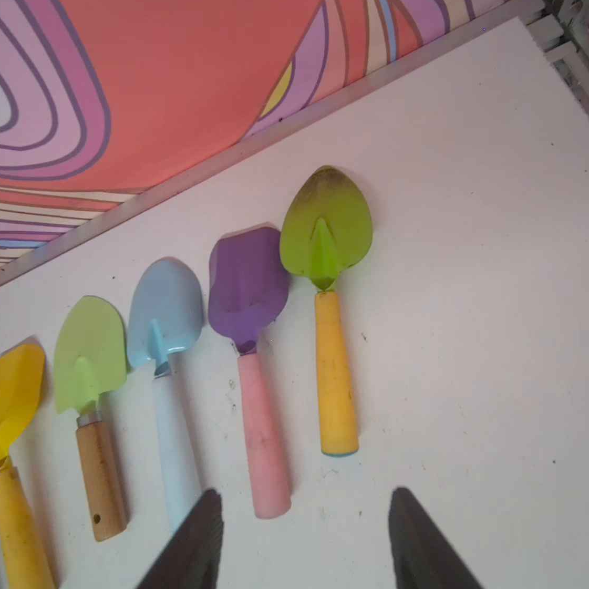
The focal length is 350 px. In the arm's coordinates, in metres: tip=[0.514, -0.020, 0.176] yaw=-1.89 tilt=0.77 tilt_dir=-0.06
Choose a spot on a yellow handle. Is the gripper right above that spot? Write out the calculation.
Yellow handle: pixel (339, 436)
Where the gripper would land: (359, 453)
Offset right in the picture ≈ -0.011 m
Offset up in the picture ≈ 0.011 m
Picture right, in the arm's axes = (cos(yaw), sin(yaw)) = (cos(-1.89), sin(-1.89)) = (-0.314, -0.949)
Picture up, in the arm's axes = (-sin(yaw), cos(yaw)) = (0.949, -0.314)
Move = offset right × picture right + offset up × picture up = -0.011 × (-0.314, -0.949) + 0.011 × (0.949, -0.314) = (0.014, 0.007) m
Target = tip + move = (0.514, -0.020) + (0.014, 0.007) = (0.528, -0.013) m
Length of the move = √(0.014² + 0.007²) = 0.016 m
Lined up (within 0.02 m)? 0.016 < 0.02, so yes
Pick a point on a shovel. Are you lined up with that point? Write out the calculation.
Shovel: pixel (248, 288)
Where the gripper would land: (359, 453)
Offset right in the picture ≈ -0.077 m
Offset up in the picture ≈ 0.109 m
Picture right, in the arm's axes = (cos(yaw), sin(yaw)) = (cos(-1.89), sin(-1.89)) = (-0.314, -0.949)
Picture up, in the arm's axes = (-sin(yaw), cos(yaw)) = (0.949, -0.314)
Move = offset right × picture right + offset up × picture up = -0.077 × (-0.314, -0.949) + 0.109 × (0.949, -0.314) = (0.128, 0.039) m
Target = tip + move = (0.514, -0.020) + (0.128, 0.039) = (0.642, 0.019) m
Length of the move = √(0.128² + 0.039²) = 0.134 m
Lined up (within 0.02 m)? 0.134 ≥ 0.02, so no
